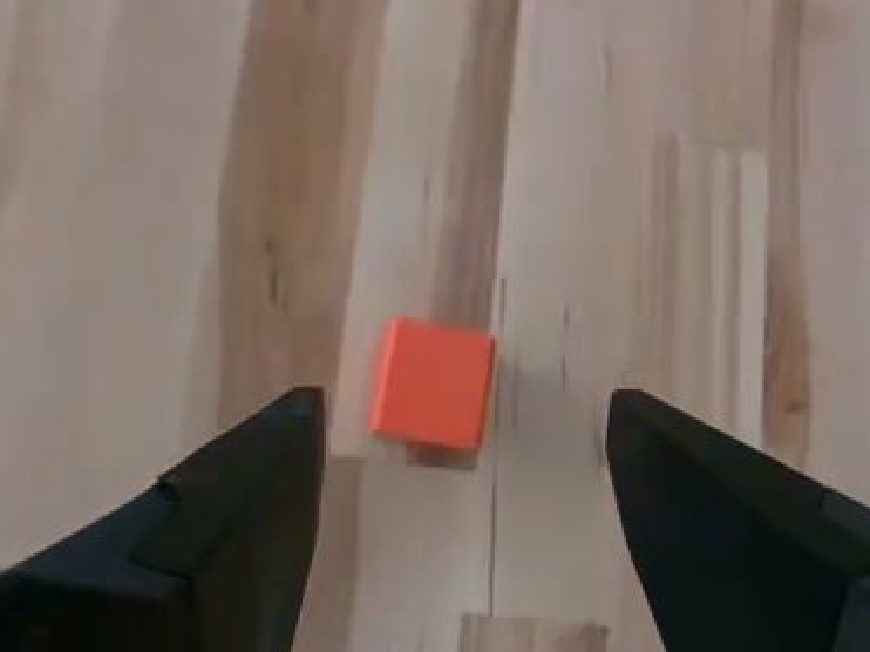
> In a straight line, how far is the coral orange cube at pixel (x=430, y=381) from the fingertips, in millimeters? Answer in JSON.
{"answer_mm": 93}
